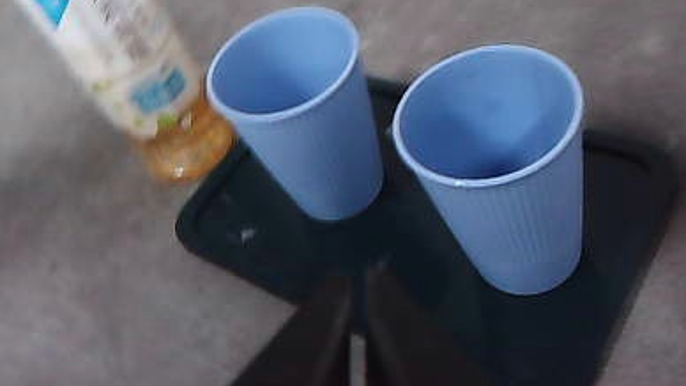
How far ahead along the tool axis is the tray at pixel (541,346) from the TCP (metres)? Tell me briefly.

0.204 metres from the fingertips.

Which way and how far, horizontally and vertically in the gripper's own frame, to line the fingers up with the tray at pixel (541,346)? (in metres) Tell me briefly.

The gripper should go 0.088 metres right and 0.169 metres down.

